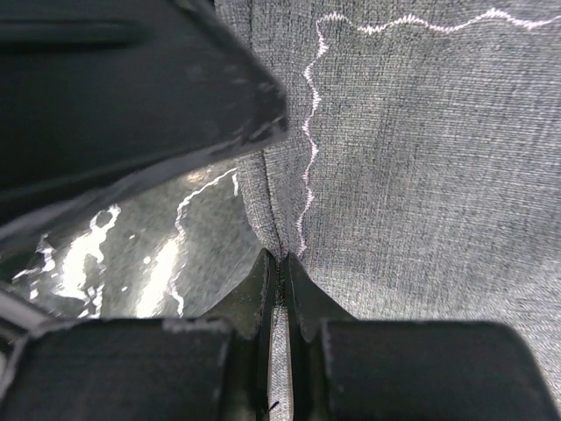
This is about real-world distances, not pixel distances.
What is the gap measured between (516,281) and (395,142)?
7.5cm

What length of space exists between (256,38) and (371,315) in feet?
0.415

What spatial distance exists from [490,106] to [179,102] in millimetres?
109

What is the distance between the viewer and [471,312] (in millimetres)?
146

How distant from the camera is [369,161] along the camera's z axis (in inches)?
5.22

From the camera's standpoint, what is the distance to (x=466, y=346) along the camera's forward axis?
3.2 centimetres

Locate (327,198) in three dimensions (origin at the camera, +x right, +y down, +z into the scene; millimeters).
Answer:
(18, -6, 140)

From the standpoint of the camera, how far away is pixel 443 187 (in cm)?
13.2

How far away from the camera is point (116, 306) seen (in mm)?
209

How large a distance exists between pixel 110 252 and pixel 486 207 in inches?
7.34

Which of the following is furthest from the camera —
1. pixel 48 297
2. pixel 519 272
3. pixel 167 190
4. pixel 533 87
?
pixel 48 297

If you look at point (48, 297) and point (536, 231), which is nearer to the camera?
point (536, 231)

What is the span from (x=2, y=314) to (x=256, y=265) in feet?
0.749

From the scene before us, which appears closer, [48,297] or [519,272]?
[519,272]

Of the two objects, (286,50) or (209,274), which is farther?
(209,274)

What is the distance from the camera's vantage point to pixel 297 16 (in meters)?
0.116

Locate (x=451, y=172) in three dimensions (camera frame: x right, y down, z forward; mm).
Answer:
(64, -16, 129)

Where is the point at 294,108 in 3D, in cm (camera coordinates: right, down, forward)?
(0.4, -4.0, 12.9)

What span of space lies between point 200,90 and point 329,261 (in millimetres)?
106

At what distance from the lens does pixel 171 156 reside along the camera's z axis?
6.1cm

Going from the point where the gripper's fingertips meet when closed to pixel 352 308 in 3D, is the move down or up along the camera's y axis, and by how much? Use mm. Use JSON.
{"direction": "down", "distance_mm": 24}

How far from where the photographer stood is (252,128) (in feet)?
0.234

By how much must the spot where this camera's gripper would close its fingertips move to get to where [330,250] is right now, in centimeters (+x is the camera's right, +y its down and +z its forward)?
(2.2, -0.4, 0.1)

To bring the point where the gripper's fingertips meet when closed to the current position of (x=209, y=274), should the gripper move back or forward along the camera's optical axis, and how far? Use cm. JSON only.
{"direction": "forward", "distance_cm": 3.3}

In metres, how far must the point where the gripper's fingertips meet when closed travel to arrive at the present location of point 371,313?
0.051

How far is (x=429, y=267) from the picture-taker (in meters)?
0.146

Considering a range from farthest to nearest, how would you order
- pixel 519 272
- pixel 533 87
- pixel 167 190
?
pixel 167 190 > pixel 519 272 > pixel 533 87
